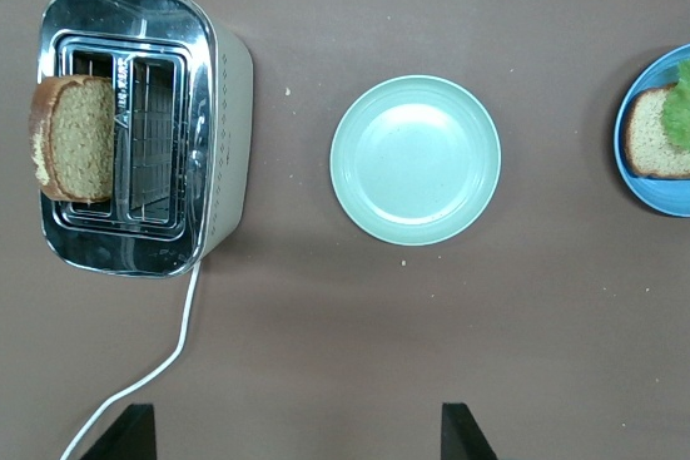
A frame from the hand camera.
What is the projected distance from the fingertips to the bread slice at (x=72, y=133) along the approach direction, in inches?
9.3 in.
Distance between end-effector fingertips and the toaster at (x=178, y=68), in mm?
329 mm.
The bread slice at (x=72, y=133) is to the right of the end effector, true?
No.
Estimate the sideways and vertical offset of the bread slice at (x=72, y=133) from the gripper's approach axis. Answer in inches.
Left: 7.9 in, then up: 4.7 in.
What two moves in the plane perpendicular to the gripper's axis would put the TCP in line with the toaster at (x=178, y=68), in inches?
Left: 4.6 in, then up: 6.9 in.
